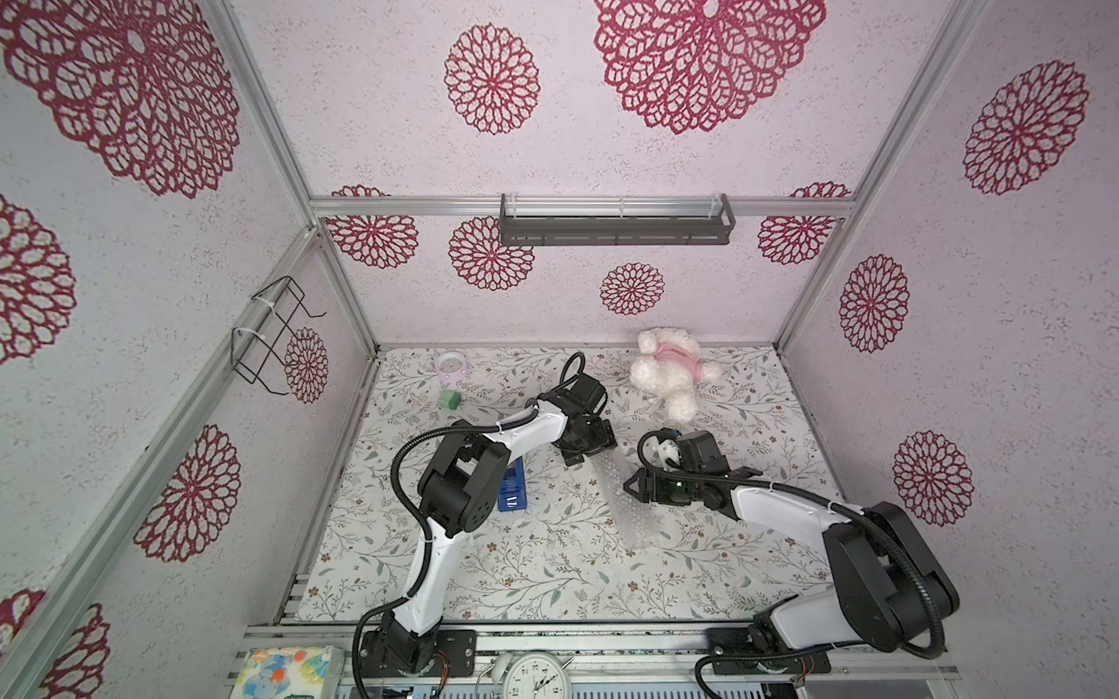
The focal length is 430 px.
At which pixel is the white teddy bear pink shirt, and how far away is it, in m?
(669, 374), 1.054 m
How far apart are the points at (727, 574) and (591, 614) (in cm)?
27.8
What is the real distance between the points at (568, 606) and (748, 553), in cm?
37.6
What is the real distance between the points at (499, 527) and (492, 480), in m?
0.386
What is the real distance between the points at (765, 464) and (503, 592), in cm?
64.6
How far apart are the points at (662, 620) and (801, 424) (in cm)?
60.3
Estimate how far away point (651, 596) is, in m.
0.819
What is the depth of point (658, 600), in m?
0.814
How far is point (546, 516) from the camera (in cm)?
92.1
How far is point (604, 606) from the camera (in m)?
0.808
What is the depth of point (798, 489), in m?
0.567
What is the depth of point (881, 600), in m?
0.431
